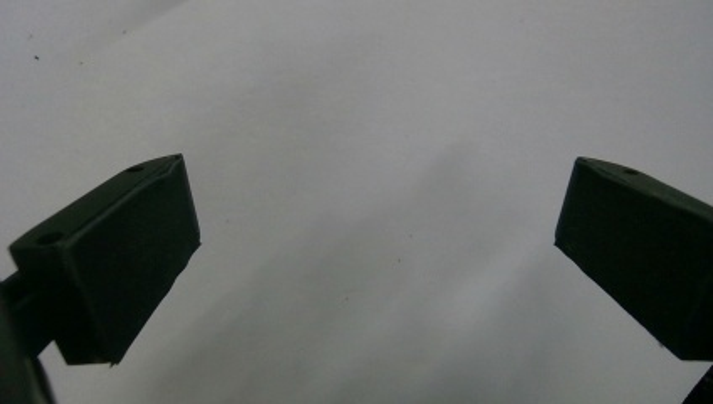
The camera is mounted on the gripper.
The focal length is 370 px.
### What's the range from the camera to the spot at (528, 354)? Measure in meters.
0.129m

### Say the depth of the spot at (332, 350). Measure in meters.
0.129m

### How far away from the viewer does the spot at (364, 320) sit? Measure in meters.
0.133m

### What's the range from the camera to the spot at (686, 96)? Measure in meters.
0.165m

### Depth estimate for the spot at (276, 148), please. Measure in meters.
0.154m

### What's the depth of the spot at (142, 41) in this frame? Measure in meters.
0.171m

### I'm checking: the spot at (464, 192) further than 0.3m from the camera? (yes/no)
No

